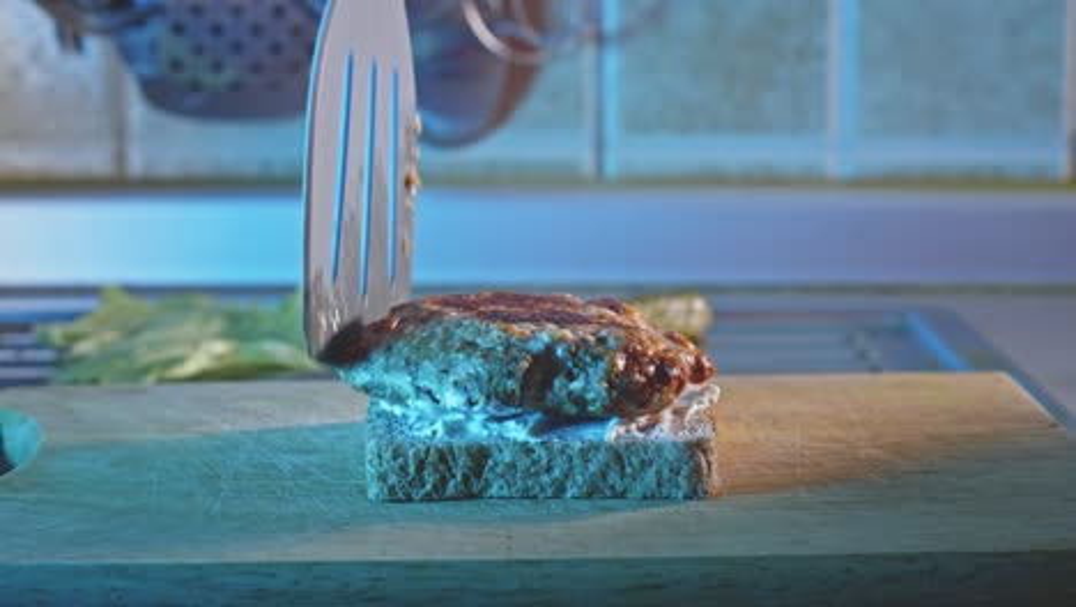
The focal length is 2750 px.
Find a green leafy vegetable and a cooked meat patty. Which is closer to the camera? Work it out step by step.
Green leafy vegetable: pixel (178, 341), depth ≈ 108.3 cm
Cooked meat patty: pixel (520, 357), depth ≈ 79.6 cm
Depths: 79.6 < 108.3
Closer to the camera: cooked meat patty
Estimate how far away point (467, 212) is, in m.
1.381
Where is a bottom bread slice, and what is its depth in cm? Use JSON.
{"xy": [546, 463], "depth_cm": 80.2}
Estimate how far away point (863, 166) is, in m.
1.473
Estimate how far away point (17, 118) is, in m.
1.482
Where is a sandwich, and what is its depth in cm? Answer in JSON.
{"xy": [529, 403], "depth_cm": 80.0}
